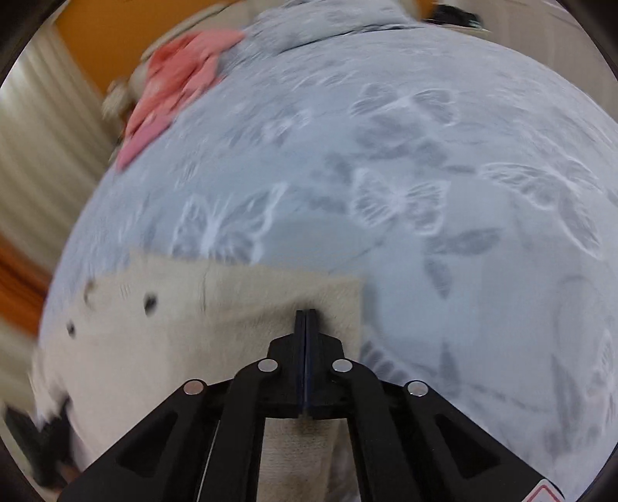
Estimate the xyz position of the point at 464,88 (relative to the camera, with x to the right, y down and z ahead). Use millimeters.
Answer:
(214, -238, 215)

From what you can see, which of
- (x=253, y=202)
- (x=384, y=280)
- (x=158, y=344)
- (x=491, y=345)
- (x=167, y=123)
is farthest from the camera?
(x=167, y=123)

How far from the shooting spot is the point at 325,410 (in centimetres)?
6.5

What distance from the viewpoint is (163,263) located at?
7.67 inches

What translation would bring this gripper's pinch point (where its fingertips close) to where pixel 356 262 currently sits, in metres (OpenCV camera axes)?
(0.026, -0.035, 0.012)

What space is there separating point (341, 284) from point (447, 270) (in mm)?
62

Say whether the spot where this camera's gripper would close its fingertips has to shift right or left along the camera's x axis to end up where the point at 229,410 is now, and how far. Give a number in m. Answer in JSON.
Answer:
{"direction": "left", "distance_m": 0.024}

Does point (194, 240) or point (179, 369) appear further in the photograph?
point (194, 240)

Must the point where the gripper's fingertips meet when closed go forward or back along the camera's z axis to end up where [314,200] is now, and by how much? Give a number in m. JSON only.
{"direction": "forward", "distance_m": 0.050}

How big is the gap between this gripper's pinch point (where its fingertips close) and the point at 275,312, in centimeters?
2.3

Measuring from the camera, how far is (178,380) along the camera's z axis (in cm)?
13.2

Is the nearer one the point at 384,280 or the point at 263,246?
the point at 384,280

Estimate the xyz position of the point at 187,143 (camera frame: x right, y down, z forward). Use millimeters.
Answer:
(-233, -221, 374)

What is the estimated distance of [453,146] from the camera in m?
0.16

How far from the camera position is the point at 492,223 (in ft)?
0.40

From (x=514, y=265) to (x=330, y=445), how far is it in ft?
0.47

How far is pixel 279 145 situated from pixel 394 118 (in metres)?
0.13

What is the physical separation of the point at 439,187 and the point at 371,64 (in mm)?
368

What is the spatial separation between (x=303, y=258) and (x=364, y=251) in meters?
0.04

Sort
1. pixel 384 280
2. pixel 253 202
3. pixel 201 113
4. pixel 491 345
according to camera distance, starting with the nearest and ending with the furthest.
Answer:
1. pixel 491 345
2. pixel 384 280
3. pixel 253 202
4. pixel 201 113

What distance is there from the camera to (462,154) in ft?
0.52

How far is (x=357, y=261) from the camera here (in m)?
0.14

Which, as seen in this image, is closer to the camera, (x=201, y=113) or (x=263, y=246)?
(x=263, y=246)

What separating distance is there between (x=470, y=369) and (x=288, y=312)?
0.343 feet

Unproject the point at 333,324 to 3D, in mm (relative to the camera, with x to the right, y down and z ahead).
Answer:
(12, 35, 124)

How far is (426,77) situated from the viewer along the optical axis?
0.25 metres

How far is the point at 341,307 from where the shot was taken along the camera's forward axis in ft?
0.42
